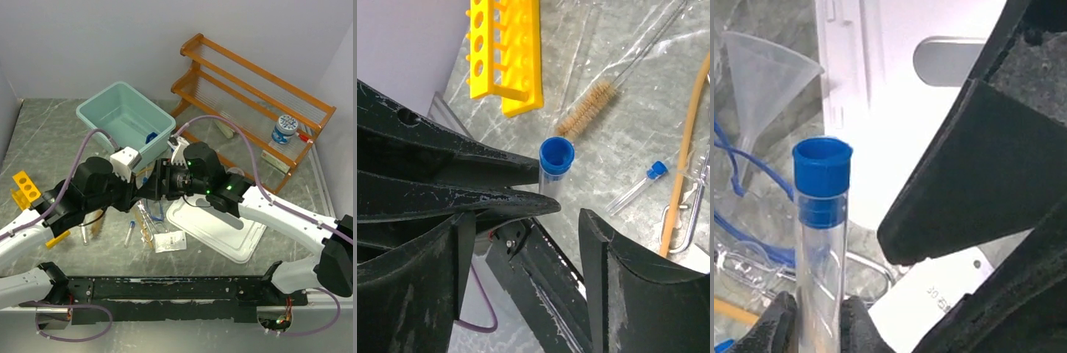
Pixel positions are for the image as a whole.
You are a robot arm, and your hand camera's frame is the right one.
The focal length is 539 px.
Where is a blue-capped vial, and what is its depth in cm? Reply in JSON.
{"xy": [820, 264], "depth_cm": 13.2}
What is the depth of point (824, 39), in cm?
34.7
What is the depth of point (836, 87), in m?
0.343
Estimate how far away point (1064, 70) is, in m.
0.121
